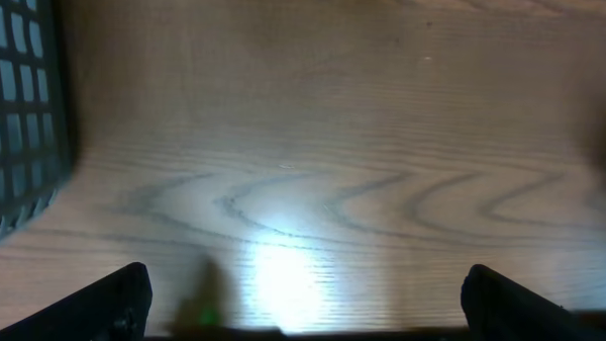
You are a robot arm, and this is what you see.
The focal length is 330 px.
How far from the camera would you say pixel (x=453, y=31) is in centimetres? 36 centimeters
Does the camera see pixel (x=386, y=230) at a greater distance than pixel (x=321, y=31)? yes
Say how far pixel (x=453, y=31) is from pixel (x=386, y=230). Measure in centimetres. 24 centimeters
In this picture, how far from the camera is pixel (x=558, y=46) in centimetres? 37 centimeters
